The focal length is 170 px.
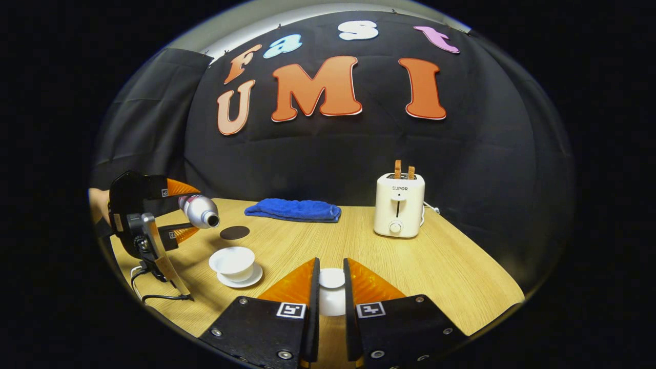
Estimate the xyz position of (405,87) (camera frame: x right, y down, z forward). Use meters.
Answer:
(0.254, -0.387, 0.405)

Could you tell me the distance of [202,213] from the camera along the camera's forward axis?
0.725ft

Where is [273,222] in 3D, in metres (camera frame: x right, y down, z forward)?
(-0.196, 0.131, 0.532)

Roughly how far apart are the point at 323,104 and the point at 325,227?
484 mm

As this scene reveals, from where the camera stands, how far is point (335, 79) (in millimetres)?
471

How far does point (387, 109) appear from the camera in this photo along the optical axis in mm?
463

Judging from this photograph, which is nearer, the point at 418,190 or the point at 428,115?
the point at 418,190

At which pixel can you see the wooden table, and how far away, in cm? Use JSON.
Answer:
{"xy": [436, 277], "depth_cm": 20.2}

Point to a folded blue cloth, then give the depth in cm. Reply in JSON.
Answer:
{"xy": [293, 210], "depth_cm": 57.2}

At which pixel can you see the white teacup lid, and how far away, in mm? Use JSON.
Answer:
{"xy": [332, 283], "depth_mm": 109}

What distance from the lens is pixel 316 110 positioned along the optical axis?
1.788 feet

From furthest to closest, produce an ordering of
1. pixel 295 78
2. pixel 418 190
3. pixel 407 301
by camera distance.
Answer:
1. pixel 295 78
2. pixel 418 190
3. pixel 407 301

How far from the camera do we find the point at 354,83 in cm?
45.8

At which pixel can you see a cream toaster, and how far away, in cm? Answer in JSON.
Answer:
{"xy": [399, 204], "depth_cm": 34.9}

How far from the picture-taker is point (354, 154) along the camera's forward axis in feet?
1.853

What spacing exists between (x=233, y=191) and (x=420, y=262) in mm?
873

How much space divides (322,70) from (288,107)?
8.71 inches

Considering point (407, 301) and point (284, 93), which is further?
point (284, 93)

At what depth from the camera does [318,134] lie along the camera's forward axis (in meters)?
0.576

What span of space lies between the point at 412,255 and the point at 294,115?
64.5cm

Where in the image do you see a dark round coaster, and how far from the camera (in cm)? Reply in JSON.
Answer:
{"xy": [234, 232], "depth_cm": 42.8}

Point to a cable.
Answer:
(165, 296)

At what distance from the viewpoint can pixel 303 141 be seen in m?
0.601
